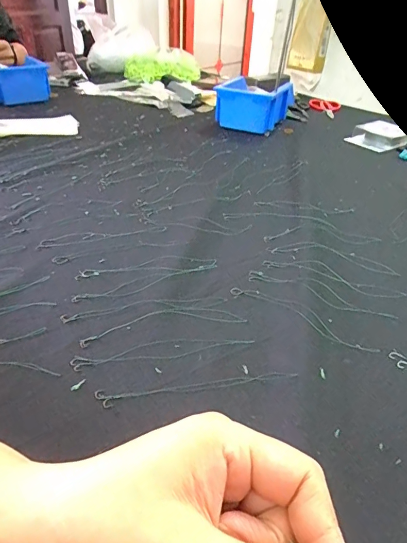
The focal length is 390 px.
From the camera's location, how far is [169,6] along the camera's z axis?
90.19 inches

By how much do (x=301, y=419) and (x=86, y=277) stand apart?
0.818 feet

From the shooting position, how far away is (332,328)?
35.5 centimetres

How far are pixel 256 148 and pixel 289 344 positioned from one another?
49.0cm

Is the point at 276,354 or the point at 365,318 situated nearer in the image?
the point at 276,354

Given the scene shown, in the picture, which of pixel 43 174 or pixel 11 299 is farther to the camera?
pixel 43 174

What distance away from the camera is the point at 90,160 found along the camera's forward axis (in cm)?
65.5

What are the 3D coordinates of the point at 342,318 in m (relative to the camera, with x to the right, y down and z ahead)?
(0.132, 0.044, 0.367)

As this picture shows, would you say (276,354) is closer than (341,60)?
Yes

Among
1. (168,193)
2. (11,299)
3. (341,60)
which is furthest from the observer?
(341,60)

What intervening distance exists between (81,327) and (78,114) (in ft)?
2.34

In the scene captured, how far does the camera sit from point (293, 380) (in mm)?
306

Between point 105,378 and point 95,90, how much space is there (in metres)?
0.96

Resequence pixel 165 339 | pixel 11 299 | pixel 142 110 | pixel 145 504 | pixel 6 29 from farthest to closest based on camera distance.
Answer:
pixel 6 29, pixel 142 110, pixel 11 299, pixel 165 339, pixel 145 504

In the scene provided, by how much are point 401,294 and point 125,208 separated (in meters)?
0.35

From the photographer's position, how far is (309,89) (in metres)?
1.90

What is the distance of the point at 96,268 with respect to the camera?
1.371 ft

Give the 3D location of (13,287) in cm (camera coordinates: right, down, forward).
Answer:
(-19.0, 1.6, 38.8)

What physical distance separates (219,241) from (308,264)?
0.11 m

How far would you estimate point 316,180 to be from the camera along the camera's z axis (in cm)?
60.9

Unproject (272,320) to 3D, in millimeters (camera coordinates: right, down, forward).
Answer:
(65, 46, 361)

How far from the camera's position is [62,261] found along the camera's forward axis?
0.42 metres

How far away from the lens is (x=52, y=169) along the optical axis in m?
0.63
